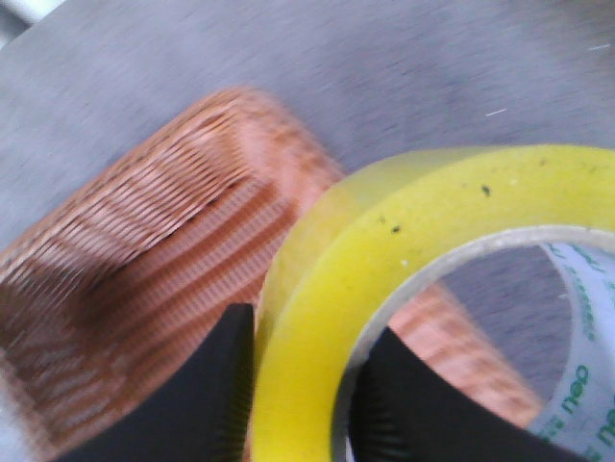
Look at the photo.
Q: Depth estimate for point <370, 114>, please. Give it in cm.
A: 35.9 cm.
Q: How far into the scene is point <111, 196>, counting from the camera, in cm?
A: 30.8 cm.
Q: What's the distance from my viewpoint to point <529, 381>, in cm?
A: 29.6 cm.
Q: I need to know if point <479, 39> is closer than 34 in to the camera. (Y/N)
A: Y.
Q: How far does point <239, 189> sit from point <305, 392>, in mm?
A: 270 mm.
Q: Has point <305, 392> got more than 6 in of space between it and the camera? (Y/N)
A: N.
